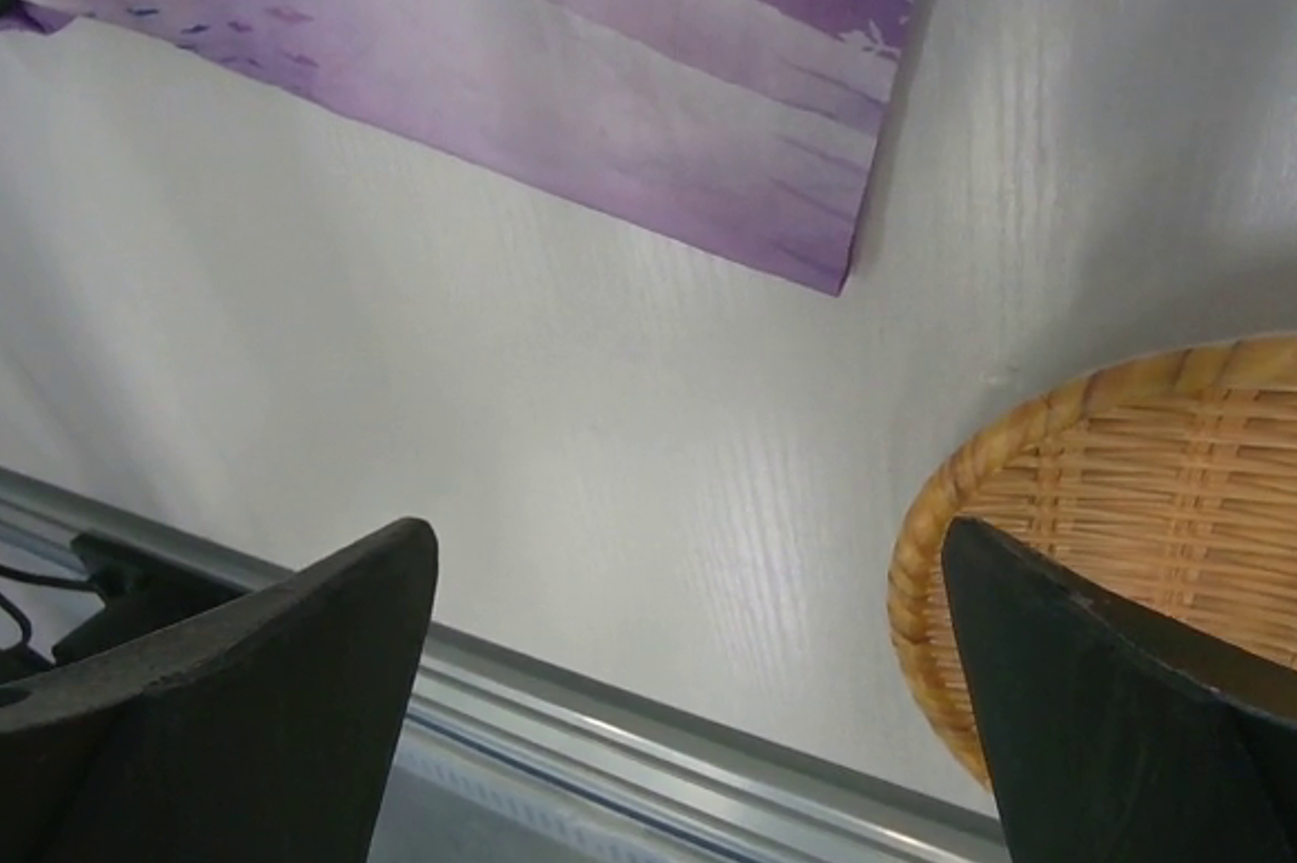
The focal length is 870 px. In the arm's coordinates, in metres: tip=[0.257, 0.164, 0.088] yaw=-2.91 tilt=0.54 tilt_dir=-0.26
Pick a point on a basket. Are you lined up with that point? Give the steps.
Basket: pixel (1231, 488)
Spot straight below the gripper: (839, 336)
Error right in the image ≈ 0.085 m
Error up in the image ≈ -0.003 m
Image right, in the arm's axes = (cos(yaw), sin(yaw)) = (cos(-2.91), sin(-2.91)) = (-0.973, -0.230)
Image up, in the arm's axes = (-sin(yaw), cos(yaw)) = (0.230, -0.973)
Move = error right × image right + error up × image up = 0.085 × (-0.973, -0.230) + (-0.003) × (0.230, -0.973) = (-0.083, -0.017) m
New position = tip + move = (0.257, 0.164) + (-0.083, -0.017) = (0.174, 0.147) m
Distance to move = √((-0.083)² + (-0.017)²) = 0.085 m
Lined up (within 0.02 m)? 0.085 ≥ 0.02, so no
